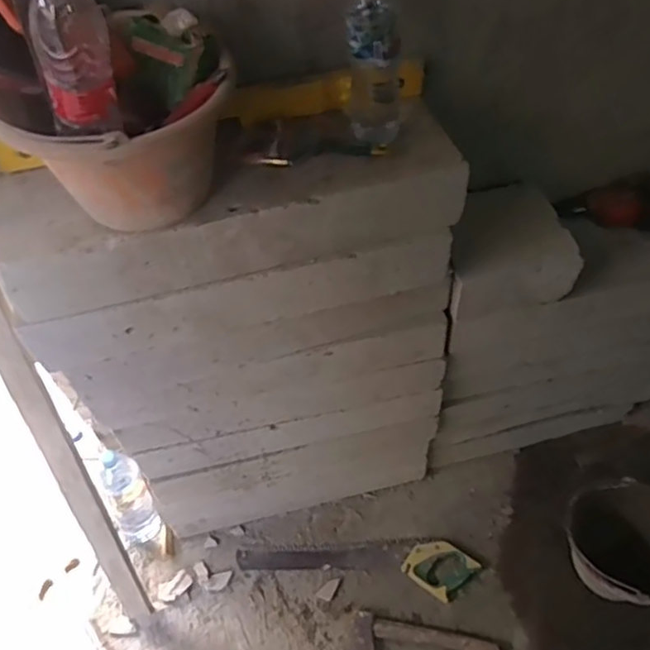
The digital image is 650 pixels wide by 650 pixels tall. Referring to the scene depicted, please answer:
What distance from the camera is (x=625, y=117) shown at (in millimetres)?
1074

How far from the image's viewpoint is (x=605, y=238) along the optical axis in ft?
3.57

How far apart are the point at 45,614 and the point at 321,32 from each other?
1.29m

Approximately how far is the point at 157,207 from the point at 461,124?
48.3 cm

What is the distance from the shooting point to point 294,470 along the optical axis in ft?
4.13

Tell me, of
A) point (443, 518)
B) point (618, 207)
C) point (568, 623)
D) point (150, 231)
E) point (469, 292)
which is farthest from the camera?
point (443, 518)

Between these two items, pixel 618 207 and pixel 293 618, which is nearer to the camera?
pixel 618 207

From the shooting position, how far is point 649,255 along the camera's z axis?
1.07m

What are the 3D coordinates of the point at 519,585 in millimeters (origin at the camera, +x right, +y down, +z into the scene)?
(430, 575, 1318)

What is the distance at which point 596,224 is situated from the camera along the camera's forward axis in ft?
3.63

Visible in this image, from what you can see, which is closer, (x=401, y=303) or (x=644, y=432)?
(x=401, y=303)

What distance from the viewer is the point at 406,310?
997 mm

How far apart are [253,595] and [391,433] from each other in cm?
47.5

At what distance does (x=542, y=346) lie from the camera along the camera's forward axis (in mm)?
1159

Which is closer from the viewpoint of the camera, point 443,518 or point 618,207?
point 618,207

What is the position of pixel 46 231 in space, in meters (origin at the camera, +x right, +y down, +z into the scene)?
(-0.331, -0.111, 0.747)

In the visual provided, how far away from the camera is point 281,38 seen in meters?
0.80

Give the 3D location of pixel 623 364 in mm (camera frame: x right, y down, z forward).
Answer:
(657, 87, 1309)

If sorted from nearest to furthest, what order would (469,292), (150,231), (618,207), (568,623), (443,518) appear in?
(150,231), (469,292), (618,207), (568,623), (443,518)

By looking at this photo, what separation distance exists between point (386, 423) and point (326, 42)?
70.6 centimetres

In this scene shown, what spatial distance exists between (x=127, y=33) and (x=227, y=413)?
0.61 meters

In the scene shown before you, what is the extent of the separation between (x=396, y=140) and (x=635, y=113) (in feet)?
1.75

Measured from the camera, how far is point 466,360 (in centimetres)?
112.8
